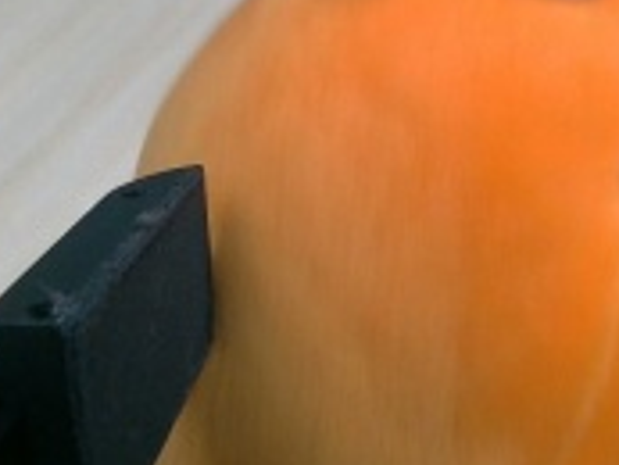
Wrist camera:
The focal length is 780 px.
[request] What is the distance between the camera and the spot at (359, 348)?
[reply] approximately 8.5 centimeters
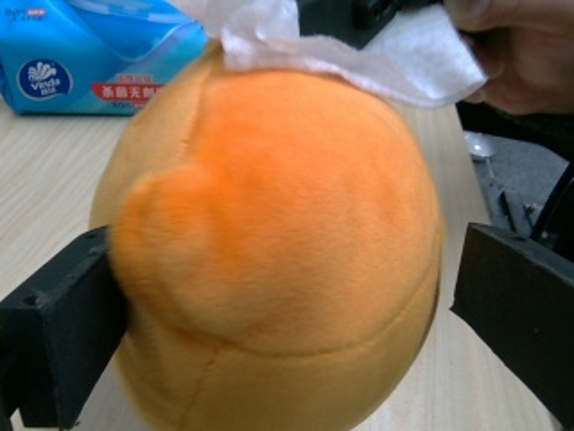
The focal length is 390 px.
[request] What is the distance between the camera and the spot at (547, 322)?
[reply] approximately 7.7 centimeters
